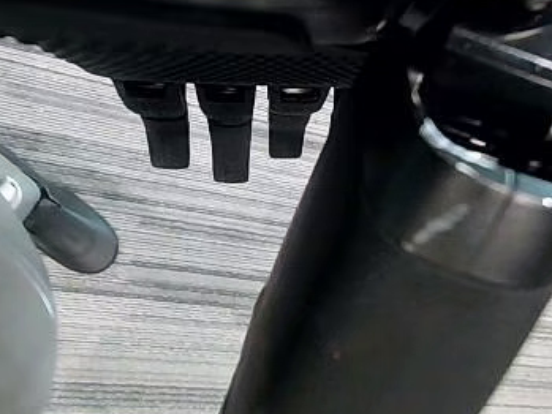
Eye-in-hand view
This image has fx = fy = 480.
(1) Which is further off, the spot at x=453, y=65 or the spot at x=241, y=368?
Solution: spot at x=241, y=368
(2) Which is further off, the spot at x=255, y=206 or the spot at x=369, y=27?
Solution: spot at x=255, y=206
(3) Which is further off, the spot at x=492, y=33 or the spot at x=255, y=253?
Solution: spot at x=255, y=253
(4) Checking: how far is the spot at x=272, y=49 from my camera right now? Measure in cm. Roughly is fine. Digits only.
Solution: 7
